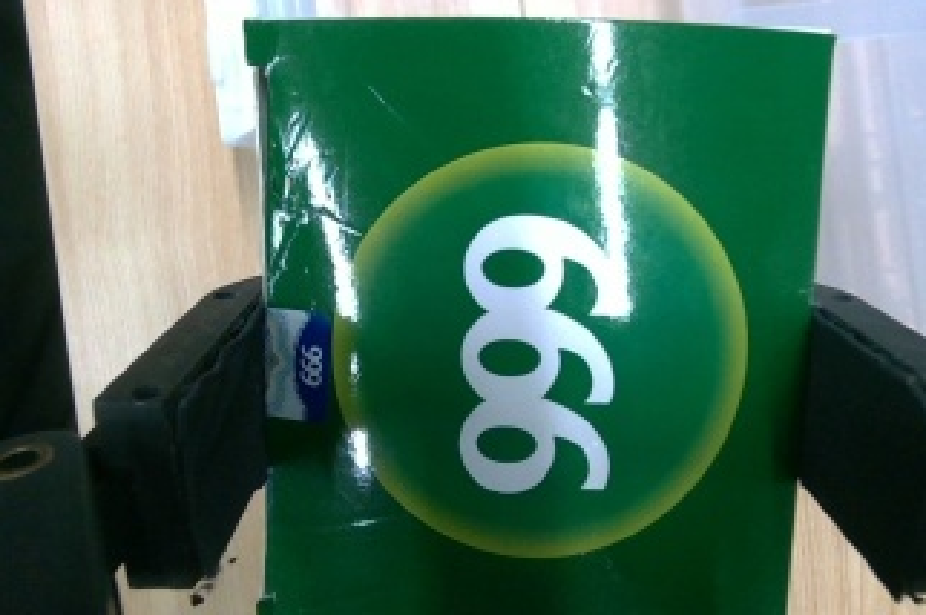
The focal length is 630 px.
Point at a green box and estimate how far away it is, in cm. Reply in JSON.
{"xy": [547, 214], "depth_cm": 7.8}
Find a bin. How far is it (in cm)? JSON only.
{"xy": [924, 142], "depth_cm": 29.2}
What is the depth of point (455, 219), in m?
0.08
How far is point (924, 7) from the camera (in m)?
0.29
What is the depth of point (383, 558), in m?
0.09
